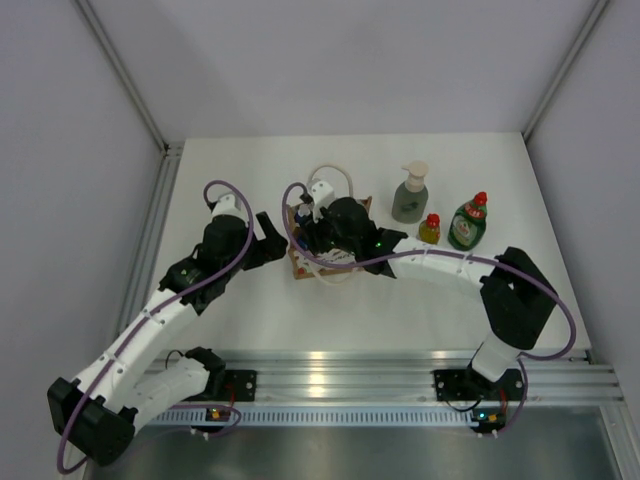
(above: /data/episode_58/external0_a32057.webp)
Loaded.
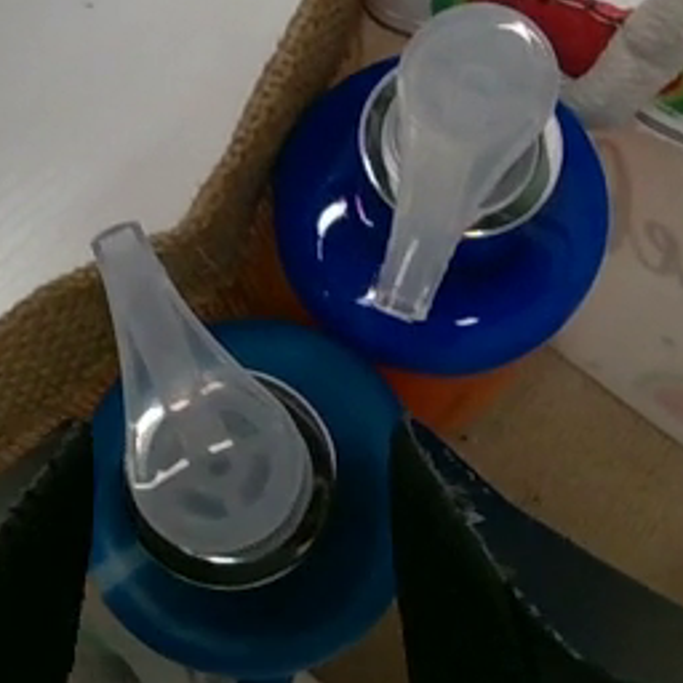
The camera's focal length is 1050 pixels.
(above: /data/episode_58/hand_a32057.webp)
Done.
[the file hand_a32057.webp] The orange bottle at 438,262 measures 2 inches across.
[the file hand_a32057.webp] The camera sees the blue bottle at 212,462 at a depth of 5 inches.
